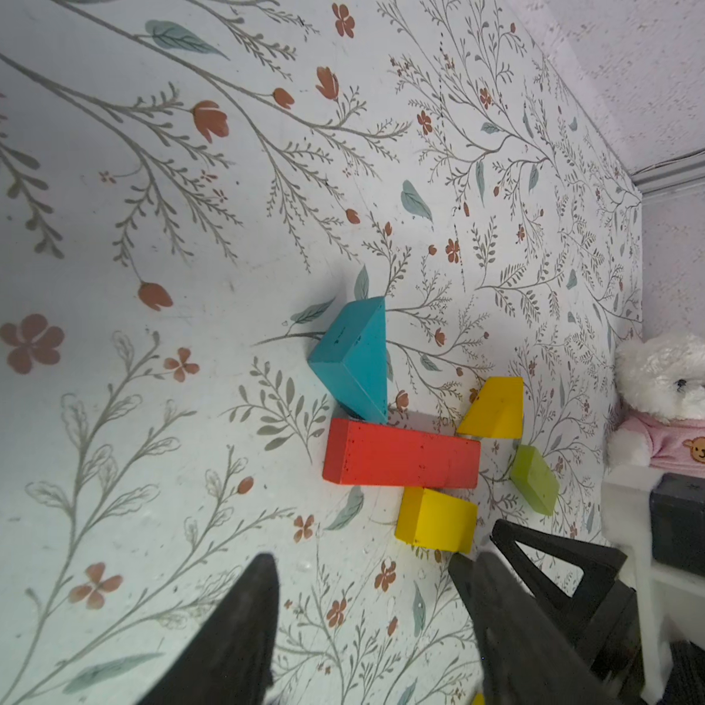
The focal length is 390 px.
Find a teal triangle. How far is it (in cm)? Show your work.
Position in the image: (353, 354)
Edges: (308, 363), (387, 360)
Span in pixels = √((387 − 308)² + (363 − 360)²) = 79 px
True span ≈ 3.8 cm
Depth = focal length × true span / span in pixels = 390 × 3.8 / 79 = 18.8 cm
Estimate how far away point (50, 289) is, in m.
0.13
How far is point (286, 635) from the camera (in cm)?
18.3
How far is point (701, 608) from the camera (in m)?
0.16
